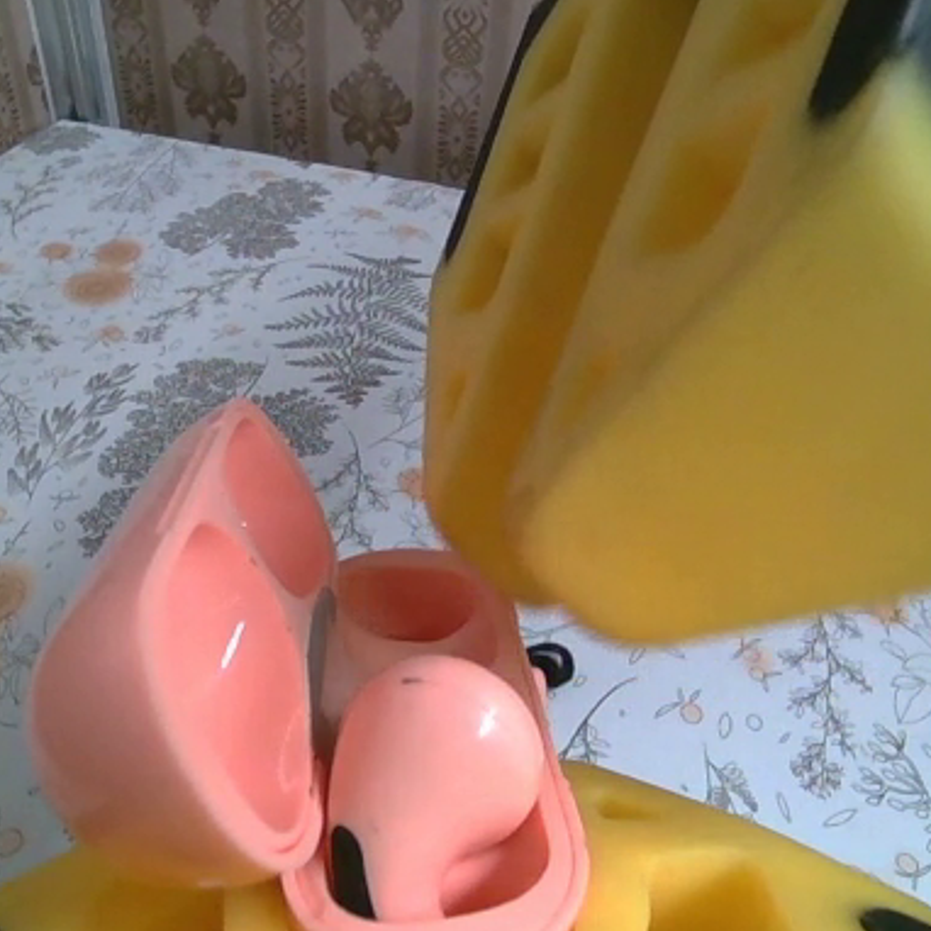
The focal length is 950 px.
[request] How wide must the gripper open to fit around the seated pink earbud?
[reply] 14 millimetres.
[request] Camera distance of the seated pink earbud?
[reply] 61 millimetres.
